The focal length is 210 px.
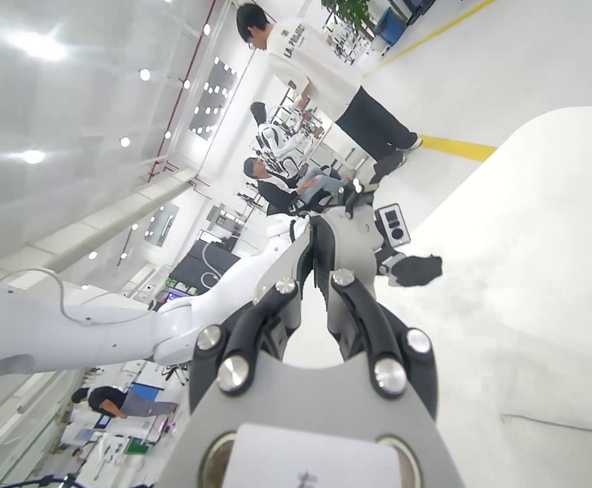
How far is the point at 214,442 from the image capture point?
4.9 centimetres

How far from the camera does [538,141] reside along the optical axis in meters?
0.348

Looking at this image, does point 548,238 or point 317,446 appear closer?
point 317,446

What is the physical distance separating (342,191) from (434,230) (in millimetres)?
280

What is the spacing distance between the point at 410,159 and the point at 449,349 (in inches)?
71.39

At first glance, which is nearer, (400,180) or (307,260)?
(307,260)

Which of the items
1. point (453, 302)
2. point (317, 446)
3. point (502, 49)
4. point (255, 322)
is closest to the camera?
point (317, 446)

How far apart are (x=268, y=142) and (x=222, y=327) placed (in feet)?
8.837

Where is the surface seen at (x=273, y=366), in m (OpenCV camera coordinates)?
(-0.012, 0.041, 0.061)

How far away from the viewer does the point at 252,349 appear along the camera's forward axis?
0.064m

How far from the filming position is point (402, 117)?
2.317 m

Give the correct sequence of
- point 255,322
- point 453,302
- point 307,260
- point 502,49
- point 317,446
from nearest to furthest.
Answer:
1. point 317,446
2. point 255,322
3. point 307,260
4. point 453,302
5. point 502,49

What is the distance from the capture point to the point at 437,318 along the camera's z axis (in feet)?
1.087

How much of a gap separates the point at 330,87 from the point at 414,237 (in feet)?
4.467

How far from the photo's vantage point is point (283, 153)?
2.591 metres

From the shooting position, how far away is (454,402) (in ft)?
0.866

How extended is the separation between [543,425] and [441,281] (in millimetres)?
188

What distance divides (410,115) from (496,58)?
2.424ft

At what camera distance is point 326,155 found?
9.343 feet

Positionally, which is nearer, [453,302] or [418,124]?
[453,302]

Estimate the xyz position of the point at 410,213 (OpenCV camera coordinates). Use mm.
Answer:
(696, -106, 1472)

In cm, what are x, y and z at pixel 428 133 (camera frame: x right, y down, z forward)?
(98.8, -81.5, 177.6)

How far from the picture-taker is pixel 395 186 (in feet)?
5.870
